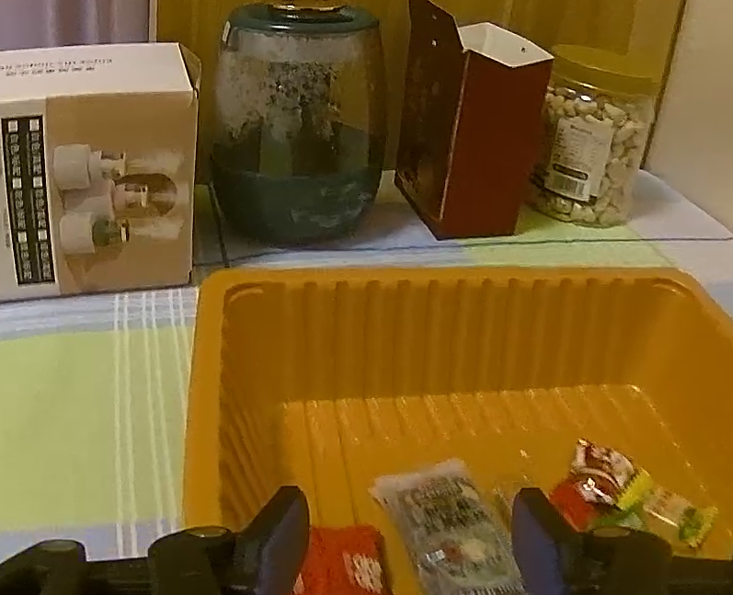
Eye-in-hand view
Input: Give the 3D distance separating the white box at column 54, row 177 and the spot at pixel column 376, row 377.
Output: 22 cm
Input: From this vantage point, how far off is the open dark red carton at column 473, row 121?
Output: 46 cm
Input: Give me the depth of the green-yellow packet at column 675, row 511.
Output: 28 cm
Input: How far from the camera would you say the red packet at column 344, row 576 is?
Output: 24 cm
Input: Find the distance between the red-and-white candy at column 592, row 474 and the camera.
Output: 29 cm
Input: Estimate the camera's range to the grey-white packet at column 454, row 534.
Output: 25 cm
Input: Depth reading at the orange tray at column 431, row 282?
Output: 34 cm
